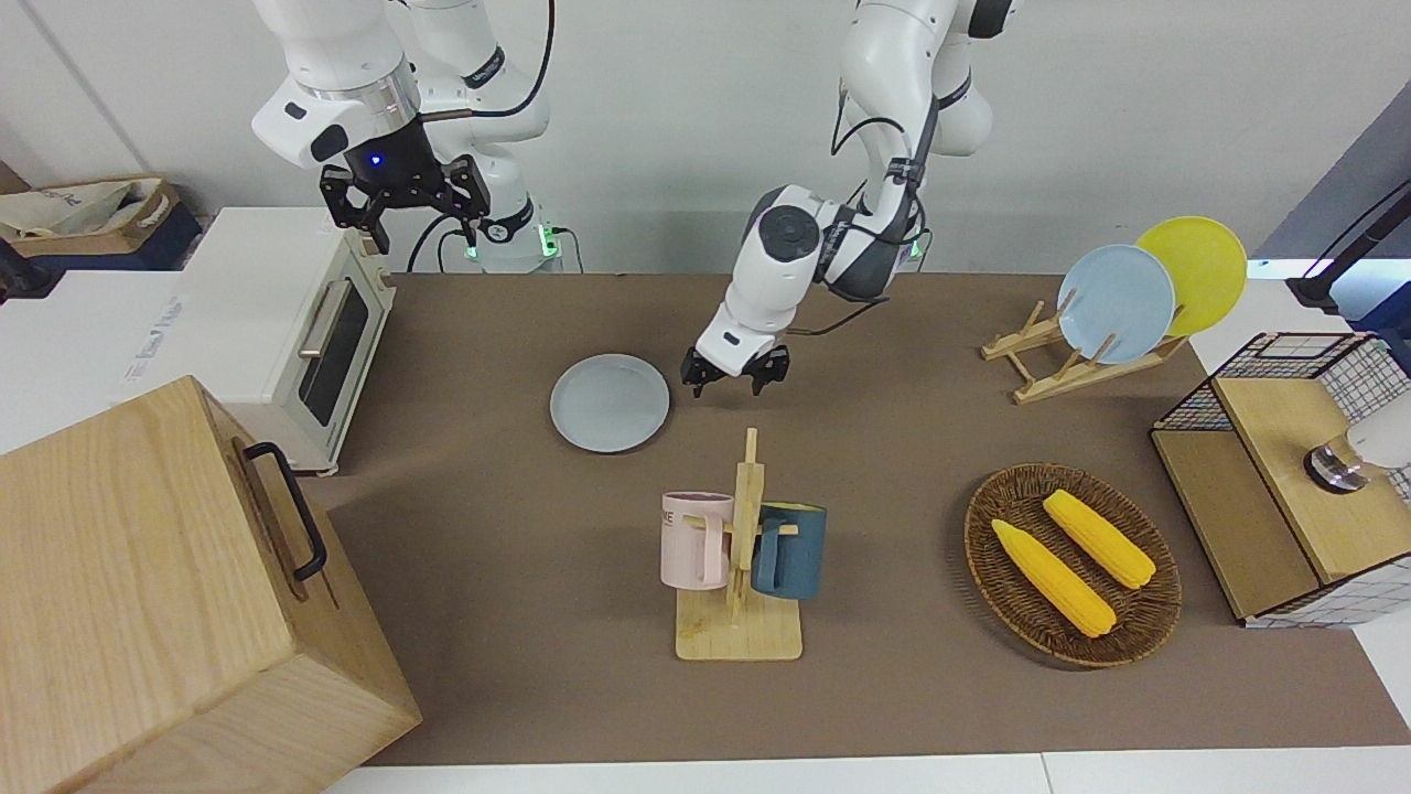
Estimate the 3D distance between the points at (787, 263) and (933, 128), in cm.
25.4
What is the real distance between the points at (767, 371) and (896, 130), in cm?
36.3
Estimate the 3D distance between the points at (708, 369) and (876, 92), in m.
0.409
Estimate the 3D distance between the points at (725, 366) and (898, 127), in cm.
34.5
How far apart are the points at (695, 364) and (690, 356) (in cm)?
1.4
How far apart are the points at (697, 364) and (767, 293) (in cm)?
19.6
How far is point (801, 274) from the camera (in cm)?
73.3
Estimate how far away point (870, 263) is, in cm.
78.0
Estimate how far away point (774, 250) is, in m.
0.717
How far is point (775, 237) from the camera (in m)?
0.718
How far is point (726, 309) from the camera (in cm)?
82.5
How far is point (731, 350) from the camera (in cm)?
81.5
